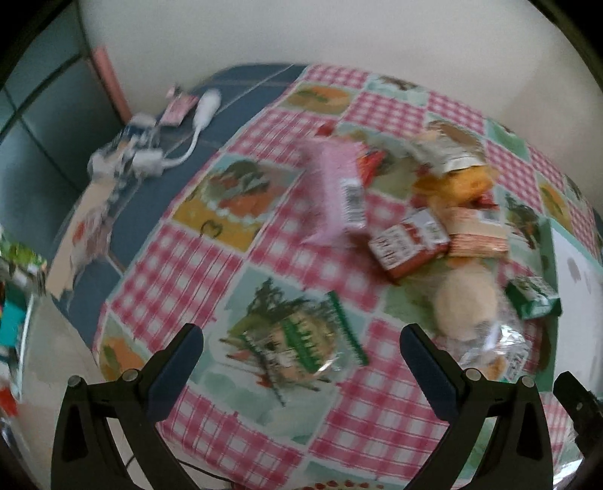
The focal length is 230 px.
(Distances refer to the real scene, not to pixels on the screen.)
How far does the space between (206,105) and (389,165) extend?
0.32m

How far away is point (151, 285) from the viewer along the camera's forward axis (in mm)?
207

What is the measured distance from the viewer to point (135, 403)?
4.7 centimetres

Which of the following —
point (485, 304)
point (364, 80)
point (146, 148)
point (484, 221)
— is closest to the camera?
point (485, 304)

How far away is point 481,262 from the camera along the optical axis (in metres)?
0.19

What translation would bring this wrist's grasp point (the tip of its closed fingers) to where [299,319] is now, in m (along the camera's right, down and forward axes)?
(-0.001, 0.008, 0.032)

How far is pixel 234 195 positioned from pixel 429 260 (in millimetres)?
211

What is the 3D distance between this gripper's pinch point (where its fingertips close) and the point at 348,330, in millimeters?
65

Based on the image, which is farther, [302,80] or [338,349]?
[302,80]

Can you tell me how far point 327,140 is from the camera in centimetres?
19.7

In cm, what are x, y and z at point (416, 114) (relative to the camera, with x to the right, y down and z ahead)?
(19.8, -24.7, 30.3)

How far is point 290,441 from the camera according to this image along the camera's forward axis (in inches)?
5.33

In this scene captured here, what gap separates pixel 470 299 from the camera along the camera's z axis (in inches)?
5.52

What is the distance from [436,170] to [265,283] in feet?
0.64

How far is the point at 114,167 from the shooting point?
0.844 feet

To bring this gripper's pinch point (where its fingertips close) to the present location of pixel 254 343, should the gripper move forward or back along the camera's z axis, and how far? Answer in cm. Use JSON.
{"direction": "forward", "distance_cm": 4.7}

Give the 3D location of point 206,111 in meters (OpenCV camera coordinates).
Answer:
(-0.161, -0.254, 0.314)

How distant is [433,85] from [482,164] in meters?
0.32

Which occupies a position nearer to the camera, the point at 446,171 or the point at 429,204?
the point at 446,171

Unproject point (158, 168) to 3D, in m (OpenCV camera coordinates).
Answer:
(-0.206, -0.132, 0.273)

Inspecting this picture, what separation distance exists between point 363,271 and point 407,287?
0.04 m

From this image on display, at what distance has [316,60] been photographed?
0.42 m

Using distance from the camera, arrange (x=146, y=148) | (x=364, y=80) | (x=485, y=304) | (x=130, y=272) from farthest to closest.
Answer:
(x=364, y=80) > (x=146, y=148) > (x=130, y=272) > (x=485, y=304)

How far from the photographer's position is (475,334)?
12.3 centimetres

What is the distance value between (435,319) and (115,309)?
0.33 metres

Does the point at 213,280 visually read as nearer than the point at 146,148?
Yes

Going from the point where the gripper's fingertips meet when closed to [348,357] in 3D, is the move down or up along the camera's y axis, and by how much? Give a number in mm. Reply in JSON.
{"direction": "down", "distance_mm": 42}
